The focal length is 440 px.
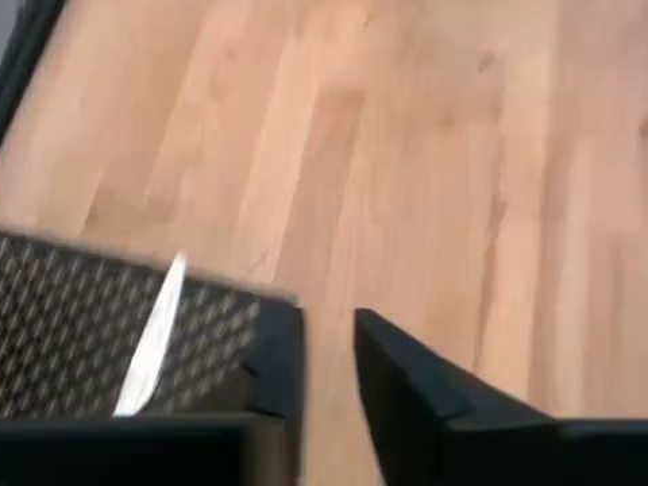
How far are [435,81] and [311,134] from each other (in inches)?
5.57

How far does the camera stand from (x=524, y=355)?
38.9 centimetres

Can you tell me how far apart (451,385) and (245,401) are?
3.2cm

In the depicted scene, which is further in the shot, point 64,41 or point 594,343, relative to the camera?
point 64,41

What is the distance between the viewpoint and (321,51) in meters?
0.457

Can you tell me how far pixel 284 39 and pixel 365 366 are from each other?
1.440 feet

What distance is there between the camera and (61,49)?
1.429ft

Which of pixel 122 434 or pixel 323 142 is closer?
pixel 122 434

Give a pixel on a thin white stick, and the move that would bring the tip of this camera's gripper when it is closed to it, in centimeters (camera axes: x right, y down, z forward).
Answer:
(150,339), offset (-9.7, 3.4, 12.6)

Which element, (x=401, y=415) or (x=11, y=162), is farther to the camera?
(x=11, y=162)

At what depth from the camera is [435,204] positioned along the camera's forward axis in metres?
0.422

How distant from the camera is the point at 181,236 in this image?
1.284 ft

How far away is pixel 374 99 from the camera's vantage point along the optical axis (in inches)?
17.61

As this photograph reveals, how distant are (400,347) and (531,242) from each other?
37.9 cm

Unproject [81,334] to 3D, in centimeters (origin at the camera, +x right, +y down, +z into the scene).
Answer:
(-13.6, 5.1, 23.3)

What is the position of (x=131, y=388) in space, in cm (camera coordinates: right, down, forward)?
(-10.4, 7.9, 22.7)

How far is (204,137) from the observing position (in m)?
0.422

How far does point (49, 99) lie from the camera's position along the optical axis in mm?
420
